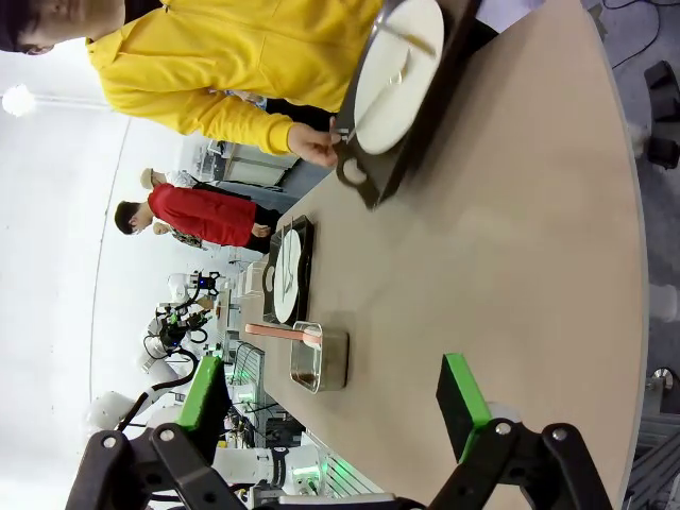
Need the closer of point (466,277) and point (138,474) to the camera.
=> Point (138,474)
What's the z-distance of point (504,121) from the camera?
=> 38.3 cm
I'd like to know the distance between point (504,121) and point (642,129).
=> 98.1 cm
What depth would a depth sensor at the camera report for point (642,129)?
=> 90.8 cm
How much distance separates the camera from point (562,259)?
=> 30.0 cm
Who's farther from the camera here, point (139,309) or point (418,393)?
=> Point (139,309)
